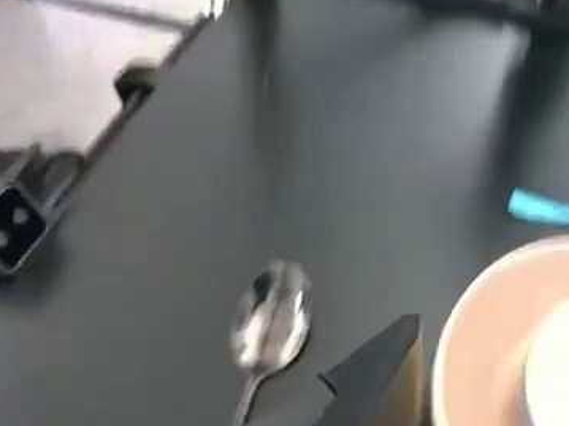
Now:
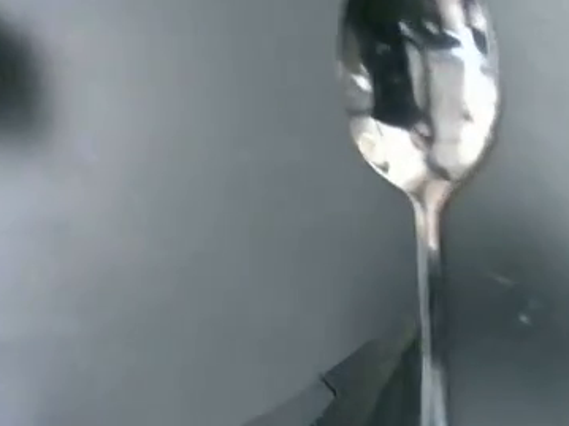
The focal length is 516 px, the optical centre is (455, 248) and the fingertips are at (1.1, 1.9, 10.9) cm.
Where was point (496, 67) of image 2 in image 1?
[313, 324]
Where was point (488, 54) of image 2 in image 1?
[306, 313]
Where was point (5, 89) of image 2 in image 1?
[46, 262]
